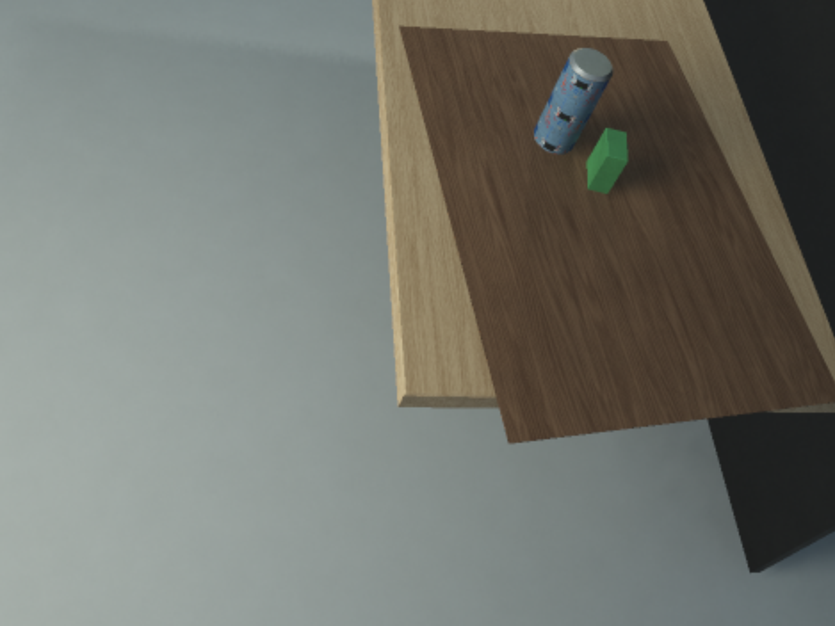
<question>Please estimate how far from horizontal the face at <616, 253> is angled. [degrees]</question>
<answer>0°</answer>
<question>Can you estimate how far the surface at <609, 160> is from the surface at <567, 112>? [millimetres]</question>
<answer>75 mm</answer>
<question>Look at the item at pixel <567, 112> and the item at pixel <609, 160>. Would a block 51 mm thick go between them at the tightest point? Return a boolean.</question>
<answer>false</answer>
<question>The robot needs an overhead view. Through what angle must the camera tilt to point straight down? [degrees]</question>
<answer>33°</answer>
